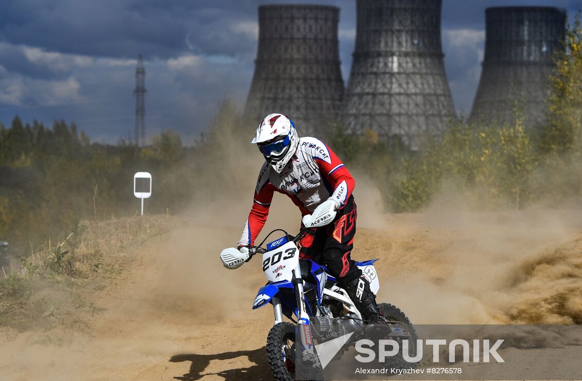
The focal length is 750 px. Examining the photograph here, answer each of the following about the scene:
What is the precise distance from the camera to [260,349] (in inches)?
422

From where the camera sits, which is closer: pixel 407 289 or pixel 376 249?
pixel 407 289

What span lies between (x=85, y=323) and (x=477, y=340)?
6.19 m

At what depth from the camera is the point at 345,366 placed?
371 inches

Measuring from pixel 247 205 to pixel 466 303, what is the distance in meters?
13.1

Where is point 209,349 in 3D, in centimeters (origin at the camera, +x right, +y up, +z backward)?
(-122, -236, -1106)

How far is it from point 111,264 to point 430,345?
7.83 metres

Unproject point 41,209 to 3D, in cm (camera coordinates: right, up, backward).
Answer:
(-2136, -158, -6331)

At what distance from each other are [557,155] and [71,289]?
28970 mm

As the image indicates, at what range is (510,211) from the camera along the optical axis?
2104 cm

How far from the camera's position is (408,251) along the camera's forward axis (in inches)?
645

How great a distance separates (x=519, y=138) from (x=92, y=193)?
3324cm

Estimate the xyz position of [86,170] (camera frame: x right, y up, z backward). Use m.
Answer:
(-19.09, 1.87, -69.06)

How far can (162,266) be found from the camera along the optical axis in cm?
1584

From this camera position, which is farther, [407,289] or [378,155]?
[378,155]

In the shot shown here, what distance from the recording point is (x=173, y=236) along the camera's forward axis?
59.0 ft

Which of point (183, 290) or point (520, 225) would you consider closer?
point (183, 290)

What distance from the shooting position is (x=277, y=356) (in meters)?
7.63

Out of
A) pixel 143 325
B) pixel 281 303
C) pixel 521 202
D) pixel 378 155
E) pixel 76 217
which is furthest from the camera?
pixel 378 155

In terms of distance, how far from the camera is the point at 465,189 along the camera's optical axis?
38.1m

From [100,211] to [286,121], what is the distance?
37745 millimetres

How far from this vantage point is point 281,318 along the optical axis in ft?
25.7

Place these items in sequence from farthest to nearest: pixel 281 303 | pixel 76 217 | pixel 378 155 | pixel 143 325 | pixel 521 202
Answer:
pixel 378 155 → pixel 521 202 → pixel 76 217 → pixel 143 325 → pixel 281 303
